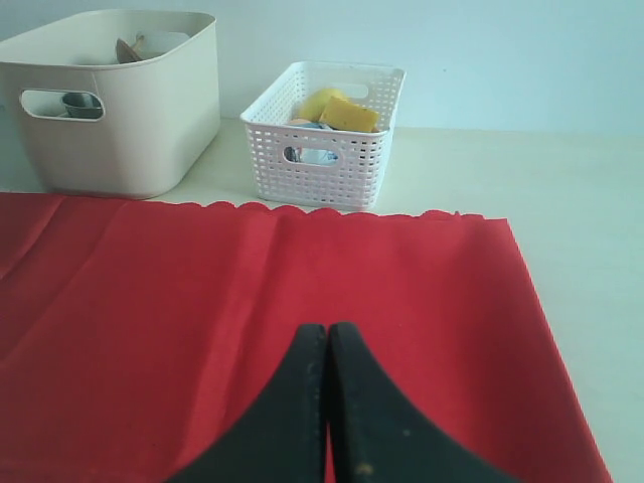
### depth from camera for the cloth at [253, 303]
15.2 in or so.

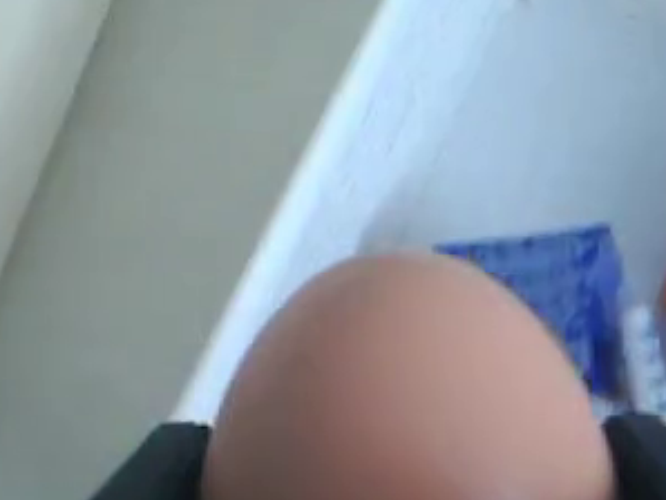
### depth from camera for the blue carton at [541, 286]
9.2 in or so.

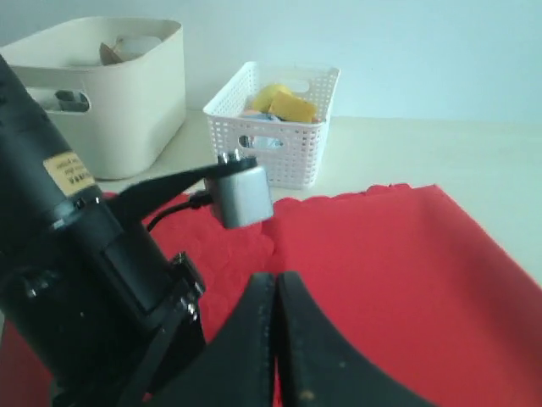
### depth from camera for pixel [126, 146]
20.0 in or so.

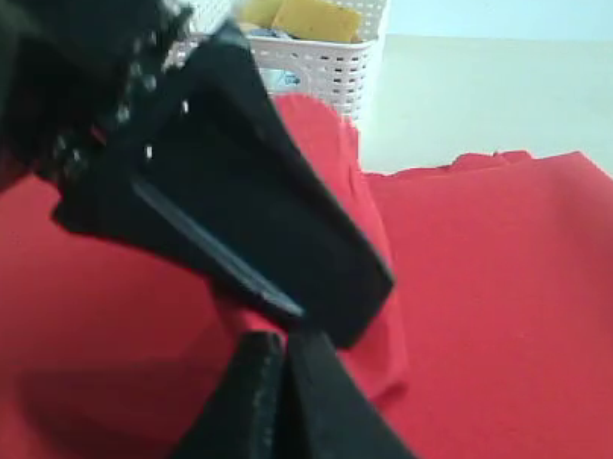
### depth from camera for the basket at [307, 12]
22.5 in or so.

